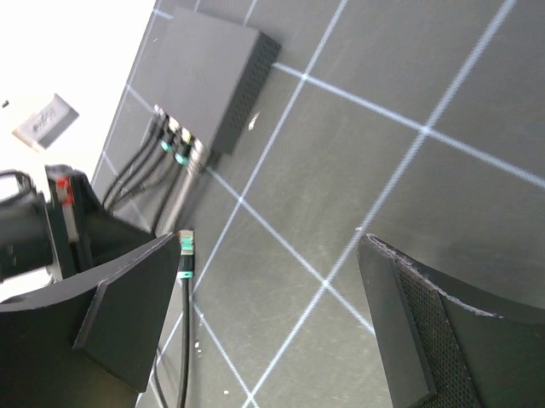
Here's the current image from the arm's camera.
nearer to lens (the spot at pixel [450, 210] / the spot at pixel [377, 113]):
the spot at pixel [450, 210]
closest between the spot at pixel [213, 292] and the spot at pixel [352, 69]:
the spot at pixel [352, 69]
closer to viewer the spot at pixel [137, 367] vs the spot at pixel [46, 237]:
the spot at pixel [137, 367]
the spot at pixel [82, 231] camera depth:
253mm
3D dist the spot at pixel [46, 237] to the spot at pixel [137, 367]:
184mm
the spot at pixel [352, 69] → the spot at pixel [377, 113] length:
39mm
